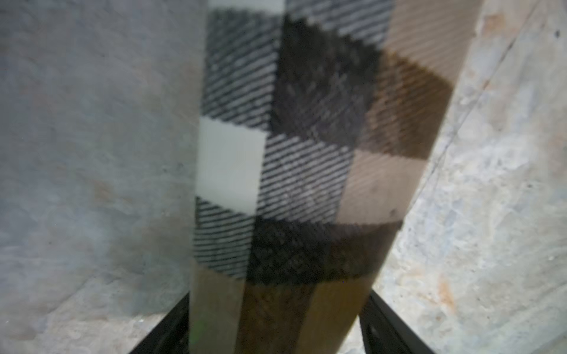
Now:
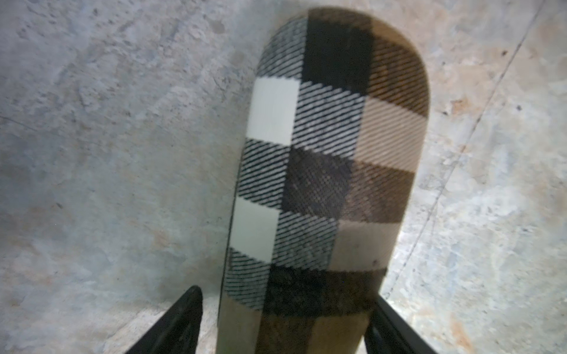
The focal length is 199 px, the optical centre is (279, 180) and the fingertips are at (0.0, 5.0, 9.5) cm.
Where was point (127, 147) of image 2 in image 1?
[32, 55]
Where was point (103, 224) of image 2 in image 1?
[15, 170]
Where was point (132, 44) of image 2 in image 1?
out of view
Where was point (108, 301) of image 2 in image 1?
[42, 270]
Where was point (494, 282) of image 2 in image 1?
[487, 241]
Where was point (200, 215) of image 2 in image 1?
[154, 160]
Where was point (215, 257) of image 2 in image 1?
[178, 215]
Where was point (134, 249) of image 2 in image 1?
[66, 204]
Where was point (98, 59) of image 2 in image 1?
out of view
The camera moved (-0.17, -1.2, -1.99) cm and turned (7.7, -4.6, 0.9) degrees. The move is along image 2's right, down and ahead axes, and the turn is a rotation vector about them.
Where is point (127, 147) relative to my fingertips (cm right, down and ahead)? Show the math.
In image 1: (32, 55)
Lens distortion: small
Without the rotation = (32, 55) rotated by (-7.7, 4.6, -0.9) degrees = (81, 101)
Shift in x = 81 - 127 = -46 px
Pixels from centre = 81 - 279 = -198 px
Depth = (focal length · move right - pixels from centre · move ahead) / shift = (199 · (-0.17) - (-198) · (-1.99)) / (-46) = (-33.83 - 394.02) / (-46) = -427.85 / (-46) = 9.3 cm
Right of the camera = (x - centre x) · depth / focal length = (127 - 279) · 9.3 / 199 = -7.1 cm
Down from the camera = (y - centre y) · depth / focal length = (147 - 180) · 9.3 / 199 = -1.5 cm
From the fingertips = (right, down, depth) - fingertips = (-7.1, -1.5, 9.3) - (0.0, 5.0, 9.5) = (-7.1, -6.5, -0.2) cm
If I closed now, would that point be between the fingertips? no
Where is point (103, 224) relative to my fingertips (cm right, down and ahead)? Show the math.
In image 1: (15, 170)
Lens distortion: small
Without the rotation = (15, 170) rotated by (-7.7, 4.6, -0.9) degrees = (54, 200)
Shift in x = 54 - 103 = -49 px
Pixels from centre = 54 - 279 = -225 px
Depth = (focal length · move right - pixels from centre · move ahead) / shift = (199 · (-0.17) - (-225) · (-1.99)) / (-49) = (-33.83 - 447.75) / (-49) = -481.58 / (-49) = 9.8 cm
Right of the camera ≈ -8.7 cm
Down from the camera ≈ 2.0 cm
From the fingertips = (right, down, depth) - fingertips = (-8.7, 2.0, 9.8) - (0.0, 5.0, 9.5) = (-8.7, -3.0, 0.3) cm
If I closed now, would that point be between the fingertips? no
